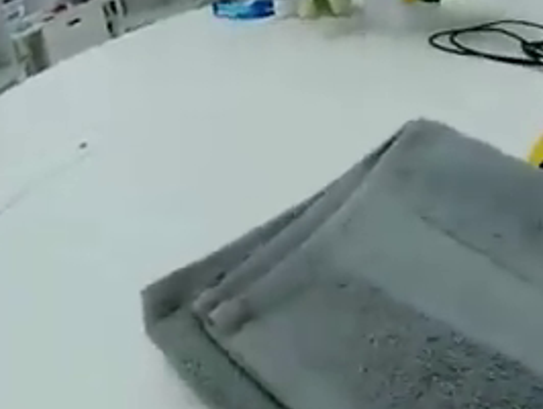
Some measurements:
Between the surface at <23, 217> and the folded grey towel at <403, 334>, the one that lies farther from the camera is the surface at <23, 217>.
The picture puts the surface at <343, 109> at a depth of 400 millimeters.
The direct distance between the surface at <23, 217> and the folded grey towel at <403, 334> works out to 336 millimeters.
The segment joining the surface at <348, 313> and the surface at <452, 5> has a length of 901 millimeters.
From the viewpoint of this photo, the surface at <348, 313> is 155 millimeters away.
The straight-line distance between the surface at <343, 109> and the surface at <250, 279> is 263 millimeters.
In this image, the depth of the surface at <452, 5> is roughly 827 millimeters.
Seen from the camera, the surface at <82, 320> lies at a depth of 228 millimeters.
